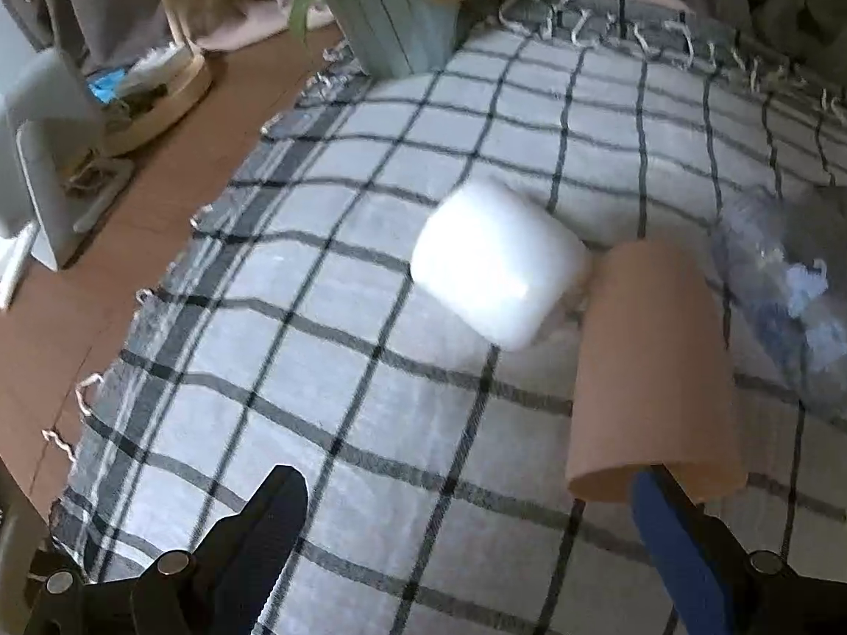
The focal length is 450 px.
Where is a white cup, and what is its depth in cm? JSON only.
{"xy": [500, 261], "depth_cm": 18.8}
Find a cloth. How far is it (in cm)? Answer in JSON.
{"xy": [463, 633], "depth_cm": 17.2}
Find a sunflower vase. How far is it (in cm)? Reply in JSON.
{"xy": [402, 32], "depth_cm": 31.5}
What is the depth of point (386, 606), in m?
0.179
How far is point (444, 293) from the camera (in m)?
0.206
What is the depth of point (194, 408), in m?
0.228
